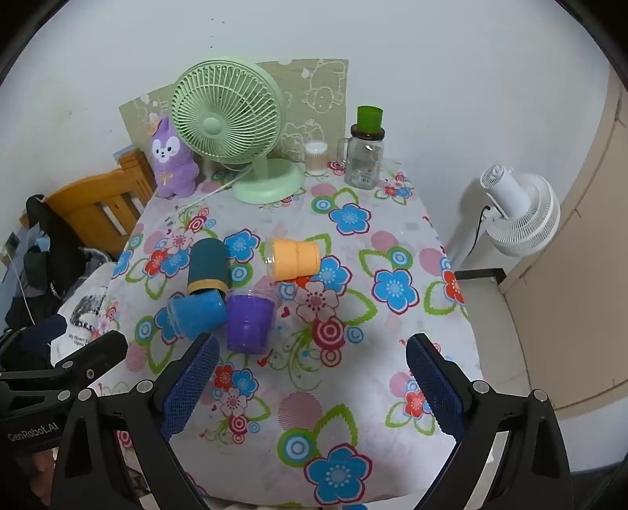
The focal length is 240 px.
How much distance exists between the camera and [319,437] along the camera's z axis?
0.836 feet

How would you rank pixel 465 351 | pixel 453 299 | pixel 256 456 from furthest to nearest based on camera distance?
pixel 453 299 > pixel 465 351 > pixel 256 456

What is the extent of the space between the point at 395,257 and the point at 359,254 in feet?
0.213

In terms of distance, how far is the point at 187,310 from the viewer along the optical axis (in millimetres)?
297

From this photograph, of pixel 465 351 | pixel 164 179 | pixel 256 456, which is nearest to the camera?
pixel 256 456

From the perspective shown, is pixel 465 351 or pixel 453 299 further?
pixel 453 299

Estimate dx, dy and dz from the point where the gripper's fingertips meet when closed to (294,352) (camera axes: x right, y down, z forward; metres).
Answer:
(-0.026, 0.082, 0.195)

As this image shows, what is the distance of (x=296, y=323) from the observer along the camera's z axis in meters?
0.350

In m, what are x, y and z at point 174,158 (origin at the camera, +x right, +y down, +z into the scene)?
(-0.328, -0.262, 0.467)

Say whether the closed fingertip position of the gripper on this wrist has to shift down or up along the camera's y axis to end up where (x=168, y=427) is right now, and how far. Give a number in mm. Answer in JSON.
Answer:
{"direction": "down", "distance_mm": 18}

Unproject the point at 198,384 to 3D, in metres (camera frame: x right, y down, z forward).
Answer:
(-0.049, 0.050, 0.087)

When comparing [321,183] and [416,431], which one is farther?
[321,183]

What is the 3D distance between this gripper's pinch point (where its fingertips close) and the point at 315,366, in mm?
207

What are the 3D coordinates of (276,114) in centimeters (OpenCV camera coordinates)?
(-5.5, -23.8, 31.8)

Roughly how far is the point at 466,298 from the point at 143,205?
151.7cm

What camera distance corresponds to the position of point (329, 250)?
0.426 meters

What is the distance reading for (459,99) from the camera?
16.92 inches

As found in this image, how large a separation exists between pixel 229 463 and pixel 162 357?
0.195 meters

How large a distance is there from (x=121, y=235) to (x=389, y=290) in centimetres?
97.5

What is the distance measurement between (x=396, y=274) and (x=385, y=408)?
0.218 meters

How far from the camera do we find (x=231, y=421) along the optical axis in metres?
0.267

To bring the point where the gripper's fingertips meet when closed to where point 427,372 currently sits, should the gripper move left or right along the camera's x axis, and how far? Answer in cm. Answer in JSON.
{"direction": "right", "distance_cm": 4.7}

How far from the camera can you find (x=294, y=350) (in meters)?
0.326

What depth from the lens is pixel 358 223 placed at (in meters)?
0.462

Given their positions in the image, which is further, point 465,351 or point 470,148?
point 470,148

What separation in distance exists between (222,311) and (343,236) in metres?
0.252

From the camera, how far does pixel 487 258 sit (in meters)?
1.053
